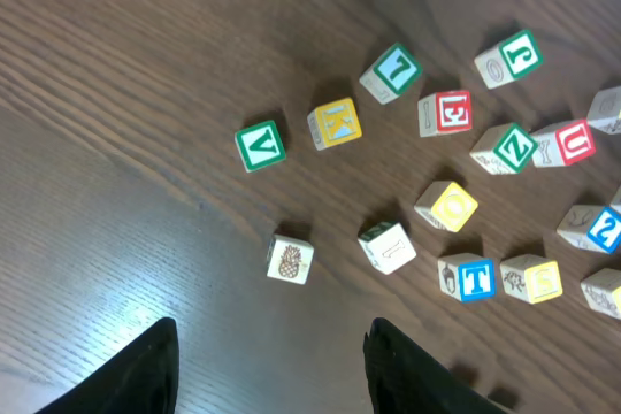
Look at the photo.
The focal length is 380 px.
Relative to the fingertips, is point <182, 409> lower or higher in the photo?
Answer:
Point <182, 409> is lower in the photo.
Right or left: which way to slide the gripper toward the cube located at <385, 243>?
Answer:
It's right for the cube located at <385, 243>.
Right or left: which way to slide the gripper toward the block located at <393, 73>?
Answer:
It's right for the block located at <393, 73>.
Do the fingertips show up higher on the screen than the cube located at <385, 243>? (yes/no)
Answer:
No.
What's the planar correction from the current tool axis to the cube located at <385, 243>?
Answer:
Go 0.091 m to the right and 0.080 m down.
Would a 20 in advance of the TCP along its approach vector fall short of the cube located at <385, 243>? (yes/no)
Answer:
No
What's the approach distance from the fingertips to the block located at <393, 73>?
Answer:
0.227 m or so.
